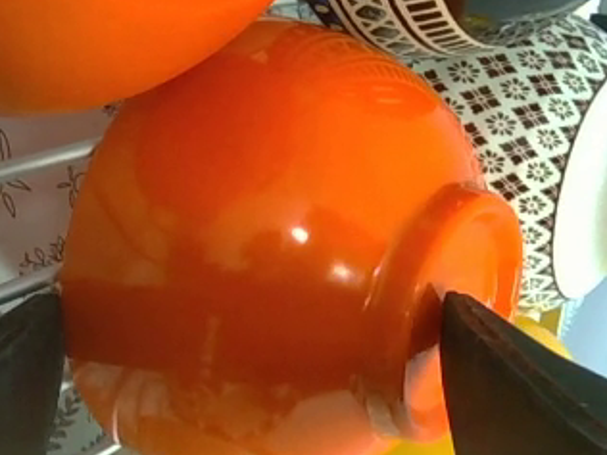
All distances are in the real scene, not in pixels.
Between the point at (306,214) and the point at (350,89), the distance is 0.028 m.
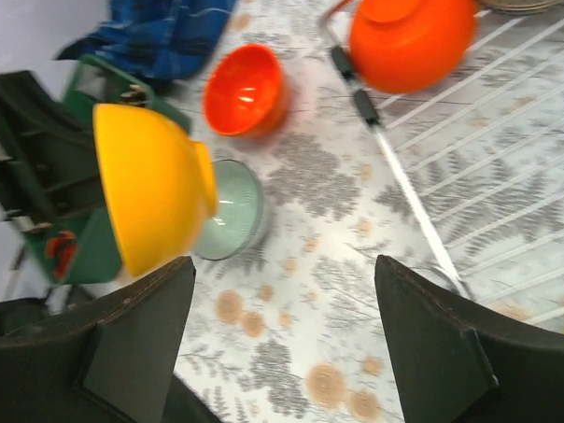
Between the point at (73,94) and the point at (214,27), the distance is 0.262 m.
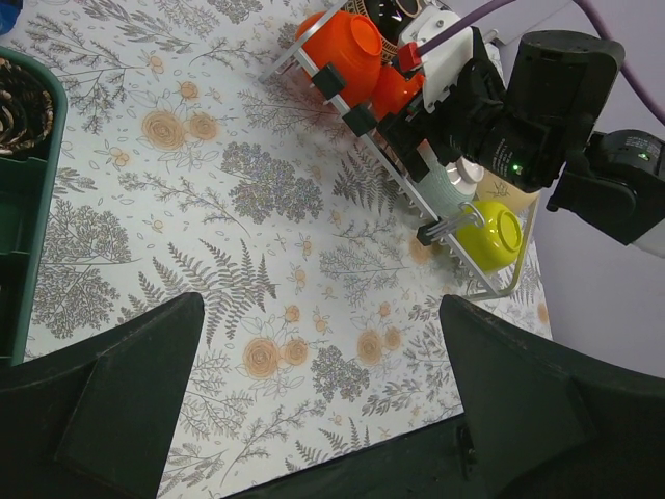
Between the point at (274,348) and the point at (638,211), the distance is 0.330 m.
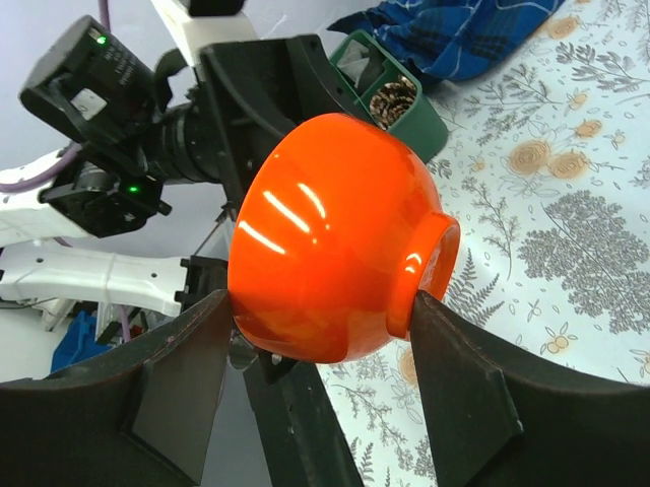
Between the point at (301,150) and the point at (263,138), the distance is 0.079 m.
